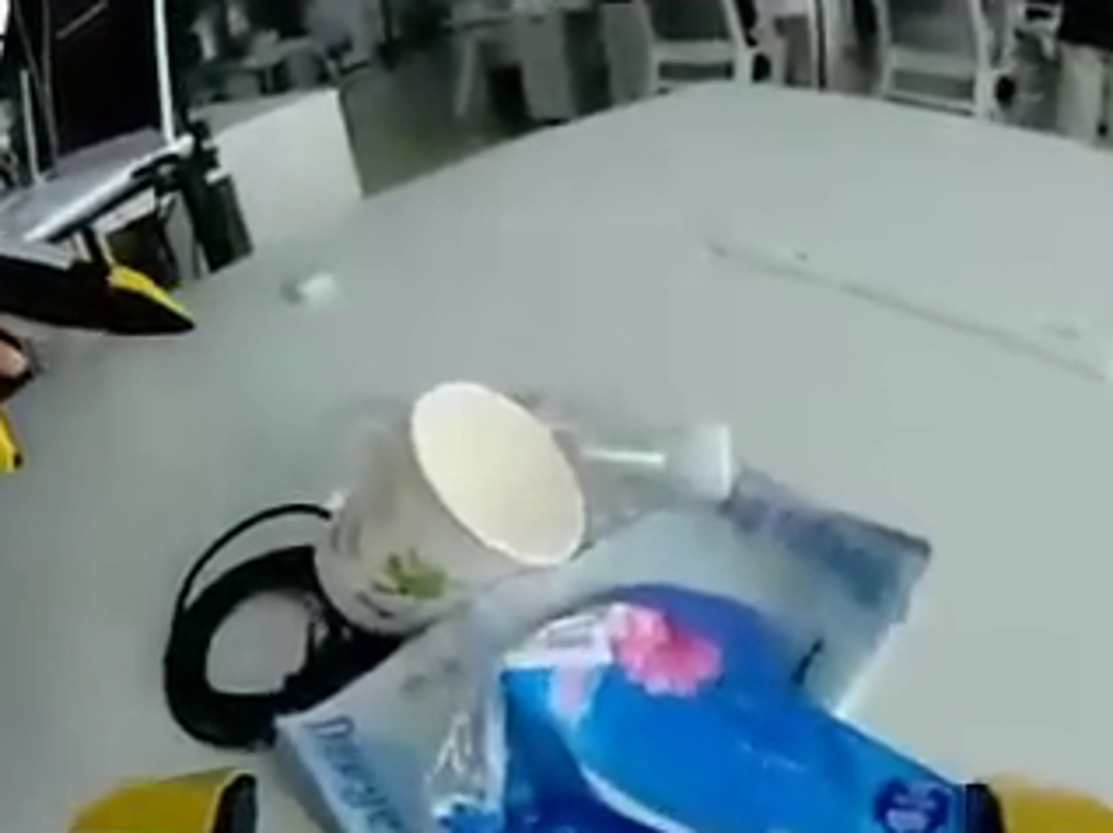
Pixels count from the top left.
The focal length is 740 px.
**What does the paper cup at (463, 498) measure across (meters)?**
~0.056 meters

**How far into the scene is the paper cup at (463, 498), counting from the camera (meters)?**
~0.221 meters

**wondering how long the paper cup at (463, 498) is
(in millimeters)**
~96 millimeters

